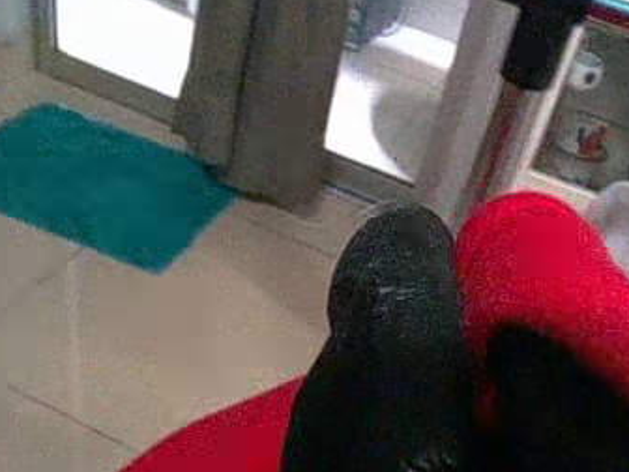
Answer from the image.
### Please tell me the depth of the spot at pixel (43, 413) as seen from the camera. Roughly is fine.
4 feet

### Please tell me the depth of the spot at pixel (251, 124) as seen from the camera. Roughly is fine.
5 feet

### Please tell me the depth of the spot at pixel (545, 49) as seen from the camera. Roughly is fine.
1 foot

### Please tell me the depth of the spot at pixel (240, 132) as seen from the camera. Roughly is fine.
5 feet

